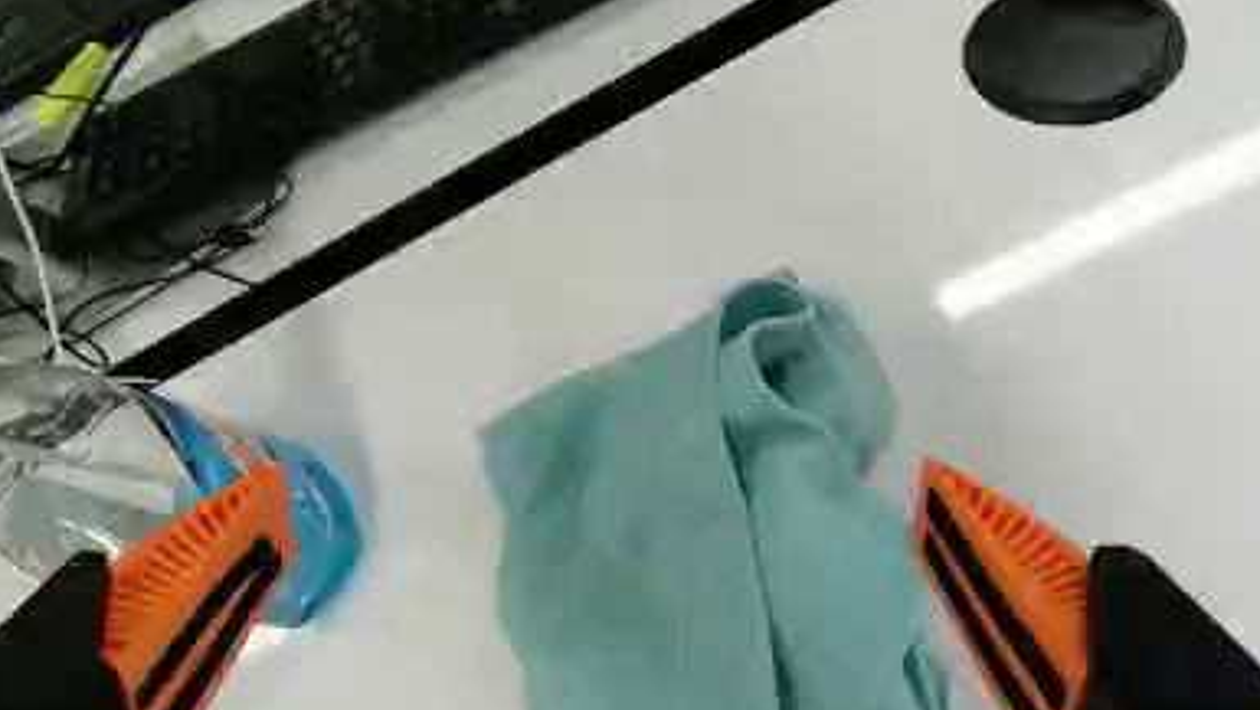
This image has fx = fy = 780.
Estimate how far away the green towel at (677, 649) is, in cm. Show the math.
Physical size ≈ 14.2 cm
Opposite edges: (524, 670), (923, 617)
Size in pixels = √((923 - 524)² + (670 - 617)²) = 403 px
Depth = focal length × physical size / size in pixels = 780 × 14.2 / 403 = 27.5 cm
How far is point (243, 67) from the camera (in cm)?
51.4
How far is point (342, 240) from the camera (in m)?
0.466
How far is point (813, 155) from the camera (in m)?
0.388
